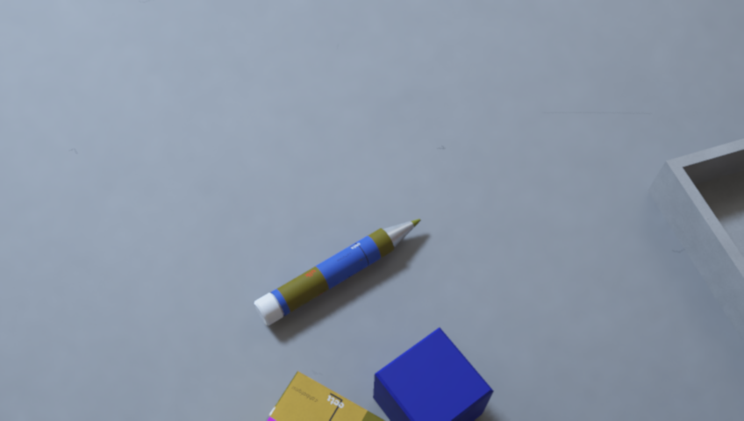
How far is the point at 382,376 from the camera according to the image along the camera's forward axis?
342 mm

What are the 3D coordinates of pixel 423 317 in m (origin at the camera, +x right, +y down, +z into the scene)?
(0.028, 0.059, 0.401)

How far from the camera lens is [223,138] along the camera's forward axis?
0.46 metres

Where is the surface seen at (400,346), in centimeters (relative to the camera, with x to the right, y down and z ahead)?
(1.5, 7.3, 39.2)

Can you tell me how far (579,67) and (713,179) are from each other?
0.376 feet

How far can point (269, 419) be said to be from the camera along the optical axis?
33.0cm

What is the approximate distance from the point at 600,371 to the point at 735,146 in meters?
0.16

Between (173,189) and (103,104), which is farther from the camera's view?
(103,104)

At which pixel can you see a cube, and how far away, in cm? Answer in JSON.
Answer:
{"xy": [431, 383], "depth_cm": 34.1}

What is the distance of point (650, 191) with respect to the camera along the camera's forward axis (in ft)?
1.46

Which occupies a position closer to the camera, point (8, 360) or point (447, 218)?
point (8, 360)

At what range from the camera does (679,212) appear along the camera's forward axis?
42.2 cm

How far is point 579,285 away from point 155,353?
0.23 m

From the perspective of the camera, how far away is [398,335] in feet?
1.30

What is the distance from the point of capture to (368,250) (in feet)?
1.33

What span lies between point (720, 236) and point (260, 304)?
24.9 cm

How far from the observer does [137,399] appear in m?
0.38

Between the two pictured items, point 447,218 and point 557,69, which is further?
point 557,69
